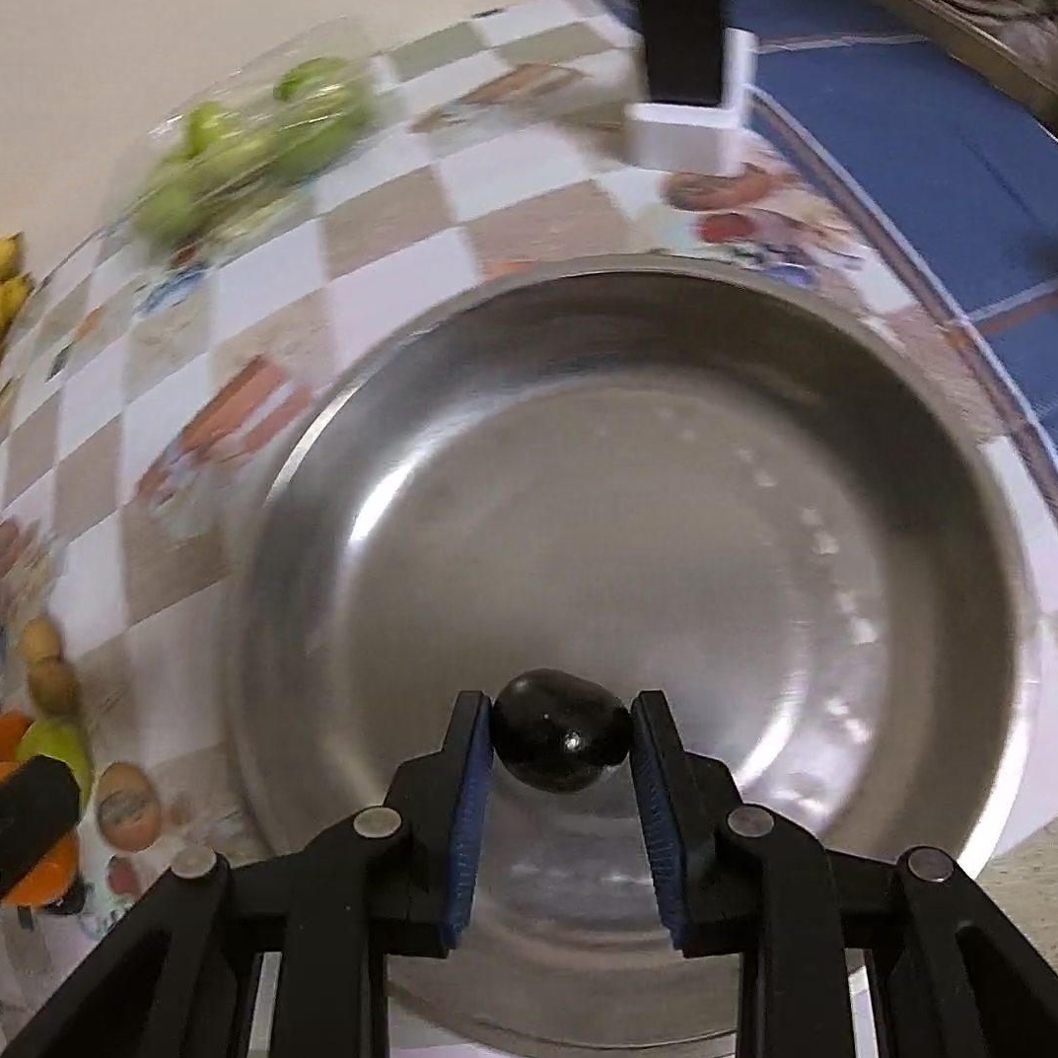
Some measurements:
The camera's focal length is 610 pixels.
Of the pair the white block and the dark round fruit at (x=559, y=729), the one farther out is the white block.
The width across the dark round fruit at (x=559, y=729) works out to 2.8 cm.
